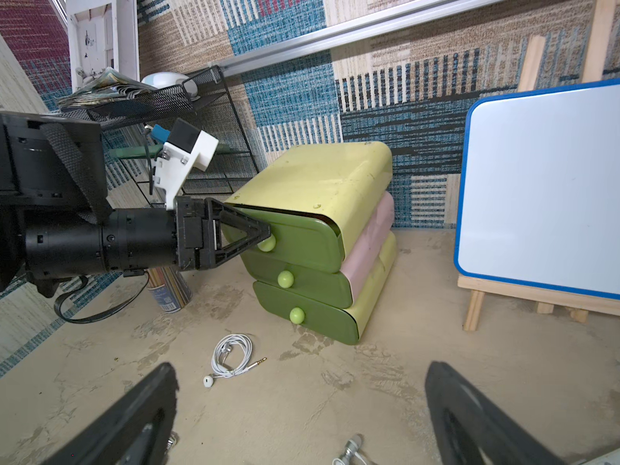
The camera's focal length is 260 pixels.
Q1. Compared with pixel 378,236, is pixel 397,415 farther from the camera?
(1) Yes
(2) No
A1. (2)

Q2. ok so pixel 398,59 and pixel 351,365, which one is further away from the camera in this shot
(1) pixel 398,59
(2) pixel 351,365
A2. (1)

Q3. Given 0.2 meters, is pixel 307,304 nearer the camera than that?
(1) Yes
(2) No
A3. (2)

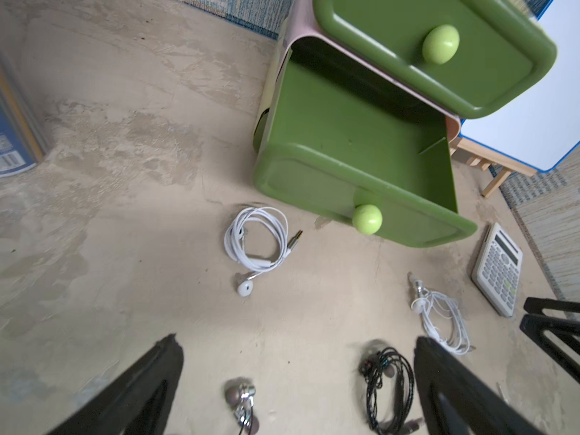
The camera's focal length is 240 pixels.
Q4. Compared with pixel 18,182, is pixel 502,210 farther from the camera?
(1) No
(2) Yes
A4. (2)

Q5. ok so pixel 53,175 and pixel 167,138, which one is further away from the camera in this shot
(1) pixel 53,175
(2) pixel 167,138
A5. (2)

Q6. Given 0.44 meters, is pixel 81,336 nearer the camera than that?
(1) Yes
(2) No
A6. (1)

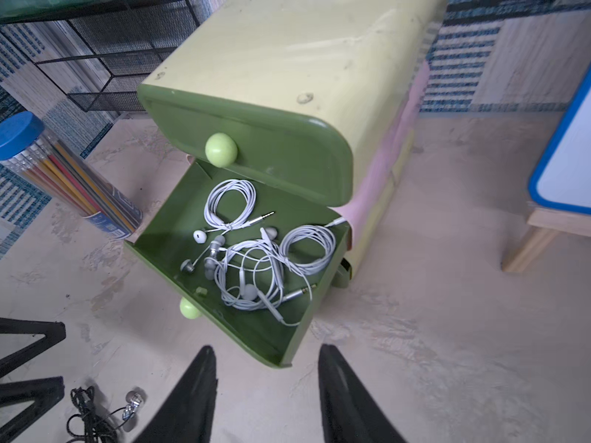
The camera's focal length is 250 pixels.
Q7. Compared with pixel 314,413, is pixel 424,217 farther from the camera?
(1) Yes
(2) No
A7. (1)

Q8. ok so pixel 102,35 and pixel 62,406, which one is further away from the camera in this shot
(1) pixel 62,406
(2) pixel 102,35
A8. (2)

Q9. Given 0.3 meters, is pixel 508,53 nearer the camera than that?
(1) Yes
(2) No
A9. (2)

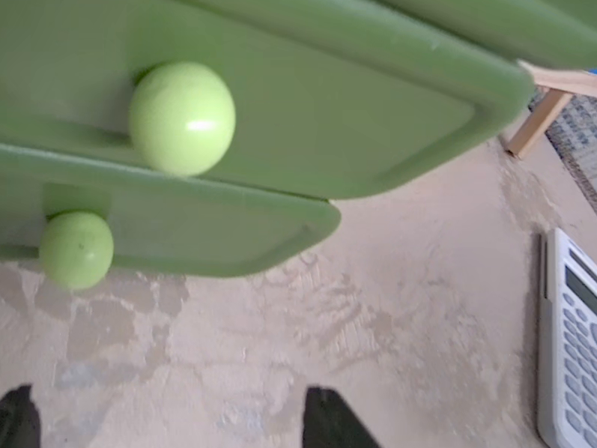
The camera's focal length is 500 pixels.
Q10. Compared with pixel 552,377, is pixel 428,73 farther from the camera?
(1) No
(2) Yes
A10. (1)

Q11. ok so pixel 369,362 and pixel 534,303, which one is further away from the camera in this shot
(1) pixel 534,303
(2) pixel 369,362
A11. (1)

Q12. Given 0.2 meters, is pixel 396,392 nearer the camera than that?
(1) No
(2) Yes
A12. (1)

